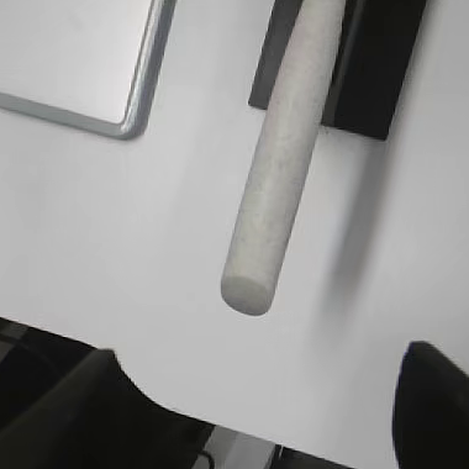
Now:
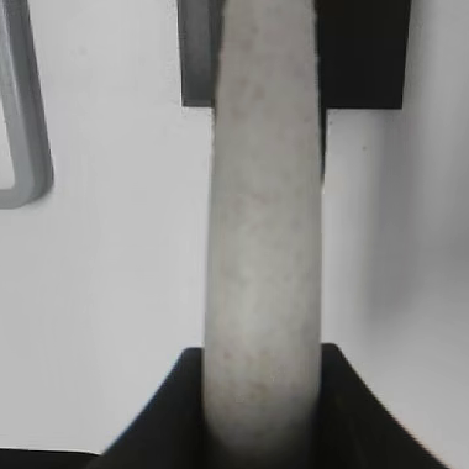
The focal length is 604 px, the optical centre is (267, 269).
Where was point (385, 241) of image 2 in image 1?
[354, 231]
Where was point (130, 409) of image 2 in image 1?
[135, 316]
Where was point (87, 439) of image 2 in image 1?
[92, 334]
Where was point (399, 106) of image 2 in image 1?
[384, 139]
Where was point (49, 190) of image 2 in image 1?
[140, 136]
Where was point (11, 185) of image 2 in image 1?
[118, 121]
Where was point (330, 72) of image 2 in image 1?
[345, 106]
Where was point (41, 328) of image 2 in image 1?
[94, 234]
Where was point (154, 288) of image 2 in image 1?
[186, 224]
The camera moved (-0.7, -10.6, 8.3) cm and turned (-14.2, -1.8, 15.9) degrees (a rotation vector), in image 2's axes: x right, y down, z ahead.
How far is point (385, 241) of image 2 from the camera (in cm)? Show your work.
Match in image 1: (354, 231)
Lens distortion: small
Corrected for the turn = (354, 231) rotated by (14.2, 1.8, -15.9) degrees = (342, 49)
Disparity in y = 49 - 241 = -192 px
Pixels from centre = 49 - 269 = -220 px
Depth = (focal length * move down - pixels from centre * move ahead) / disparity = (604 * (-10.6) - (-220) * 8.3) / (-192) = (-6402.4 - (-1826)) / (-192) = -4576.4 / (-192) = 23.8 cm
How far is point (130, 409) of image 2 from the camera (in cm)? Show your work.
Match in image 1: (135, 316)
Lens distortion: small
Corrected for the turn = (135, 316) rotated by (14.2, 1.8, -15.9) degrees = (151, 199)
Disparity in y = 199 - 409 = -210 px
Pixels from centre = 199 - 269 = -70 px
Depth = (focal length * move down - pixels from centre * move ahead) / disparity = (604 * (-10.6) - (-70) * 8.3) / (-210) = (-6402.4 - (-581)) / (-210) = -5821.4 / (-210) = 27.7 cm
